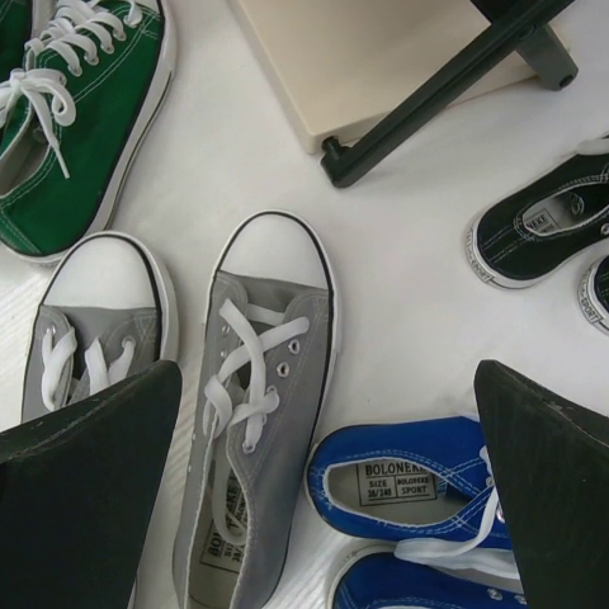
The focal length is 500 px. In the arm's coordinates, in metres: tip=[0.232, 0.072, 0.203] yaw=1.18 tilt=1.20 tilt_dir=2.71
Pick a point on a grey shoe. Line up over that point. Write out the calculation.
Grey shoe: pixel (272, 317)
Spot straight below the gripper: (299, 424)
Error right in the picture: about -0.019 m
Error up in the picture: about 0.061 m
Picture right, in the arm's axes = (cos(yaw), sin(yaw)) = (cos(1.18), sin(1.18)) = (0.381, 0.925)
Picture up, in the arm's axes = (-sin(yaw), cos(yaw)) = (-0.925, 0.381)
Move = error right * picture right + error up * picture up = -0.019 * (0.381, 0.925) + 0.061 * (-0.925, 0.381) = (-0.064, 0.006) m
Goal = tip + move = (0.232, 0.072) + (-0.064, 0.006) = (0.168, 0.078) m
Distance to move = sqrt((-0.064)^2 + 0.006^2) = 0.064 m
Lined up already (within 0.02 m)? 0.064 >= 0.02, so no
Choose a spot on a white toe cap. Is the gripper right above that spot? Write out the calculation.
White toe cap: pixel (272, 248)
Spot straight below the gripper: (299, 424)
Error right in the picture: about -0.021 m
Error up in the picture: about 0.110 m
Picture right, in the arm's axes = (cos(yaw), sin(yaw)) = (cos(1.18), sin(1.18)) = (0.381, 0.925)
Picture up, in the arm's axes = (-sin(yaw), cos(yaw)) = (-0.925, 0.381)
Move = error right * picture right + error up * picture up = -0.021 * (0.381, 0.925) + 0.110 * (-0.925, 0.381) = (-0.110, 0.022) m
Goal = tip + move = (0.232, 0.072) + (-0.110, 0.022) = (0.122, 0.094) m
Distance to move = sqrt((-0.110)^2 + 0.022^2) = 0.112 m
Lined up (within 0.02 m)? 0.112 >= 0.02, so no
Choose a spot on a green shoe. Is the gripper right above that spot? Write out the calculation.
Green shoe: pixel (57, 104)
Spot straight below the gripper: (299, 424)
Error right in the picture: about -0.145 m
Error up in the picture: about 0.171 m
Picture right, in the arm's axes = (cos(yaw), sin(yaw)) = (cos(1.18), sin(1.18)) = (0.381, 0.925)
Picture up, in the arm's axes = (-sin(yaw), cos(yaw)) = (-0.925, 0.381)
Move = error right * picture right + error up * picture up = -0.145 * (0.381, 0.925) + 0.171 * (-0.925, 0.381) = (-0.213, -0.069) m
Goal = tip + move = (0.232, 0.072) + (-0.213, -0.069) = (0.019, 0.003) m
Distance to move = sqrt((-0.213)^2 + (-0.069)^2) = 0.224 m
Lined up (within 0.02 m)? 0.224 >= 0.02, so no
